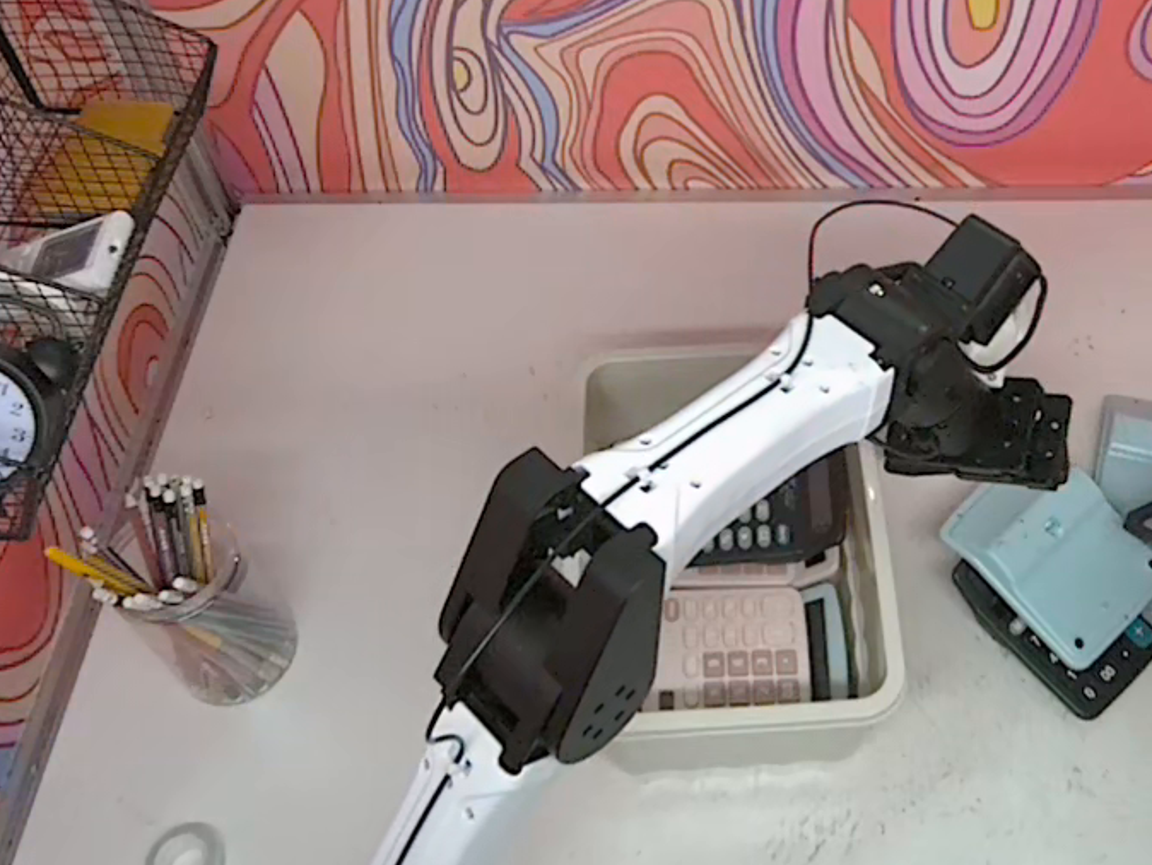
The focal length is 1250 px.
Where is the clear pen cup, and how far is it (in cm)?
(164, 554), 84.3 cm
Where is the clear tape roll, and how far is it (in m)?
(187, 860), 0.836 m
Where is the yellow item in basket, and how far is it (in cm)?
(105, 161), 79.3 cm
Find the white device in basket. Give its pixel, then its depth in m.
(81, 252), 0.743 m
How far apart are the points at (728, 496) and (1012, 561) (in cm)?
37.6
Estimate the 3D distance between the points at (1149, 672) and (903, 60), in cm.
57.0
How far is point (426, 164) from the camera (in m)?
1.234
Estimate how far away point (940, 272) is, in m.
0.749
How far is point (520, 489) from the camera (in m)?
0.571
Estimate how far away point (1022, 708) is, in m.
0.901
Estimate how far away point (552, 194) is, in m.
1.265
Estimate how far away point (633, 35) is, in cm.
113.2
